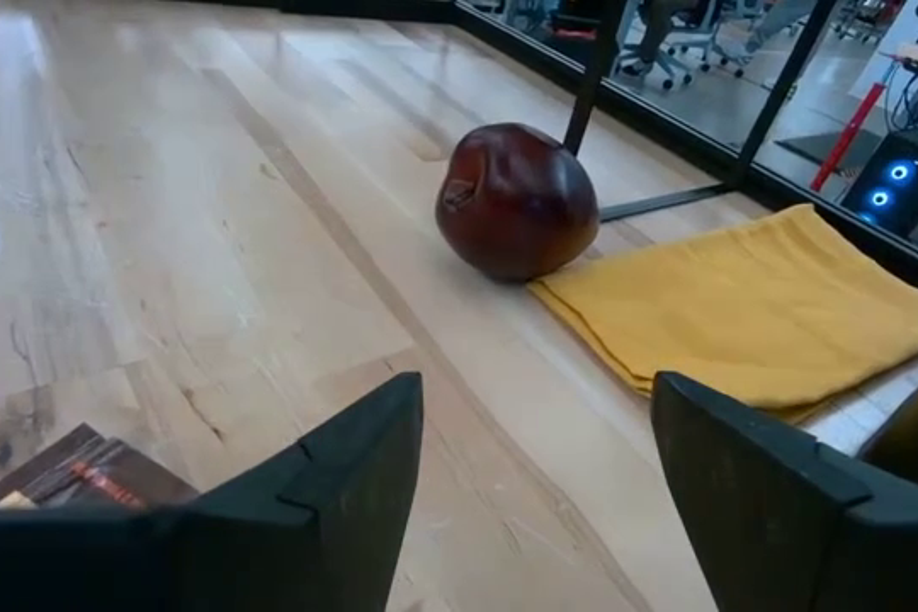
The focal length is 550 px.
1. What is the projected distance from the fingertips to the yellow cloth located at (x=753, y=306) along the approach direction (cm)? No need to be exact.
17 cm from the fingertips.
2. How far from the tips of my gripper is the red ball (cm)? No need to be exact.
14 cm in a straight line.
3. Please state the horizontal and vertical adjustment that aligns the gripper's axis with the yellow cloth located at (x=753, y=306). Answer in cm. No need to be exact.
Move the gripper 12 cm right and 5 cm down.
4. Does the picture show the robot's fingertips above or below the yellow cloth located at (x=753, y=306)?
The robot's fingertips appear below the yellow cloth located at (x=753, y=306) in the picture.
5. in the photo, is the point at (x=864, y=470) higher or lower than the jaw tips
In the photo, the point at (x=864, y=470) appears lower than the jaw tips.
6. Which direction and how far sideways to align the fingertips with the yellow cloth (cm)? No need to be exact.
Around 12 cm right.
